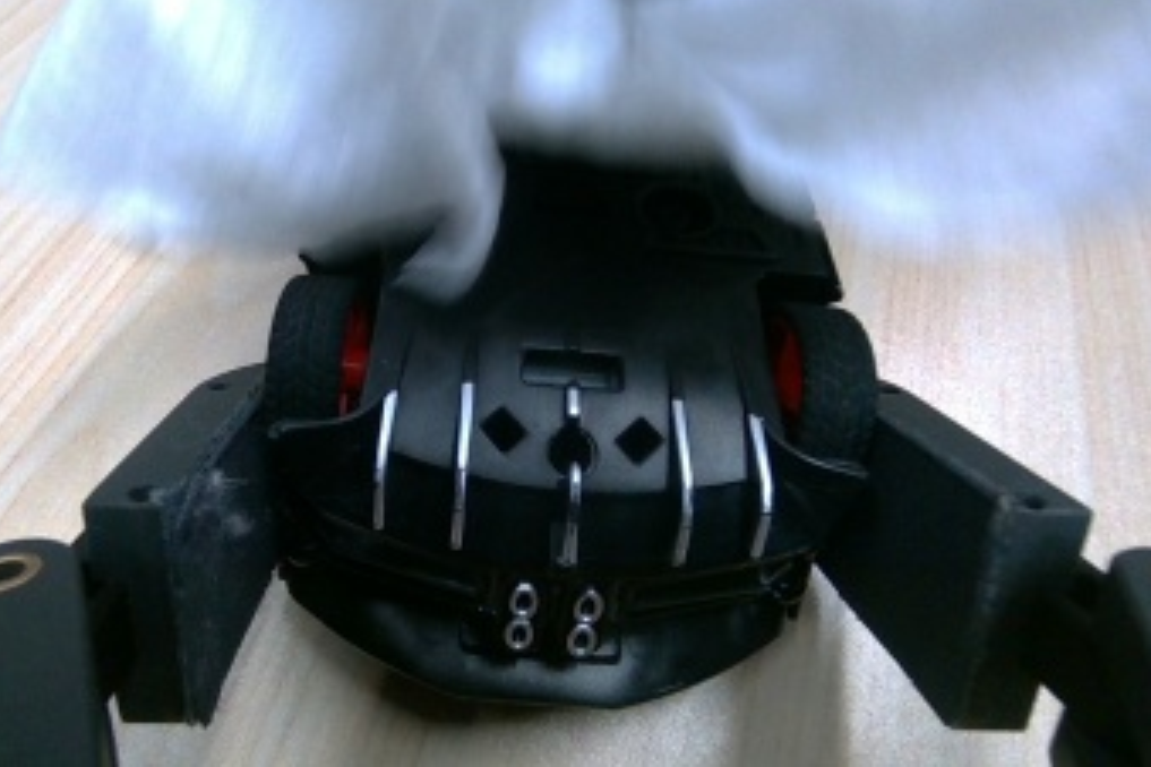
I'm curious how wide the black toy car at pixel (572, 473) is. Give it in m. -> about 0.064 meters
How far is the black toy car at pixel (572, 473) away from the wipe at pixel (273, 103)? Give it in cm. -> about 4.7 centimeters
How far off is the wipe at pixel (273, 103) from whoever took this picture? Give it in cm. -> about 7.3 centimeters
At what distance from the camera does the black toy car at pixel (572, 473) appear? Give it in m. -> about 0.070 meters
